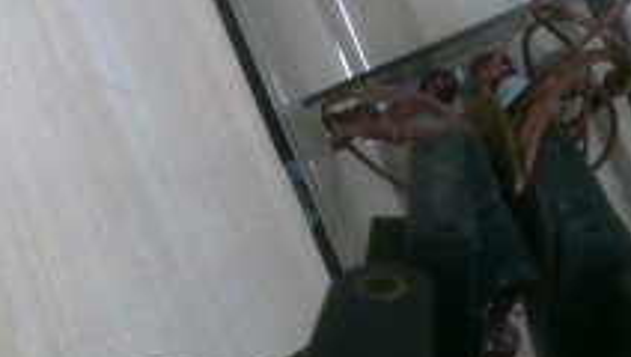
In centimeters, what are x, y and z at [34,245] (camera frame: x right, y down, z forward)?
(-6.4, 1.5, 16.4)

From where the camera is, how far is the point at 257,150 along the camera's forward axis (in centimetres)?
15.1

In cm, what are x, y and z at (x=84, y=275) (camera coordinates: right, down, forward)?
(-5.2, 2.2, 16.2)

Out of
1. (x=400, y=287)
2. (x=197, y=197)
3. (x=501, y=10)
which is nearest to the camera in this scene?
(x=400, y=287)

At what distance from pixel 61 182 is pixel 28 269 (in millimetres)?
22

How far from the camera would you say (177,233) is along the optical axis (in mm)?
157

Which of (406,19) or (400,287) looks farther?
(406,19)

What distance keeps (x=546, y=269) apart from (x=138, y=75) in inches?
4.28

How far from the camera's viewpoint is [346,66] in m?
0.14

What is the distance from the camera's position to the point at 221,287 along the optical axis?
15.6cm

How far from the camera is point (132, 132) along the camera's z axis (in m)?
0.16

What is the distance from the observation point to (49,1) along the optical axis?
157 mm

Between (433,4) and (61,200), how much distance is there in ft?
0.32

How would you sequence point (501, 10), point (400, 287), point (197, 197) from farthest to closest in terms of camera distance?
point (197, 197) > point (501, 10) > point (400, 287)

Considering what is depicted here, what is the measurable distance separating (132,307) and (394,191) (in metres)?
0.07

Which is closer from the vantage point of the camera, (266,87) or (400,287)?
(400,287)

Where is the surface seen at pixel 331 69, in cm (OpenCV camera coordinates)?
(0.4, -2.4, 14.5)

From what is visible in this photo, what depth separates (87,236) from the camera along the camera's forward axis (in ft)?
0.53

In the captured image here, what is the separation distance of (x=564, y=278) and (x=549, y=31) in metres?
0.06

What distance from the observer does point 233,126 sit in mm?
151

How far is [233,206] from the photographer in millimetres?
153

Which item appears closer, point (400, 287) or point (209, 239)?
point (400, 287)

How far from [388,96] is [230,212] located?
0.195ft
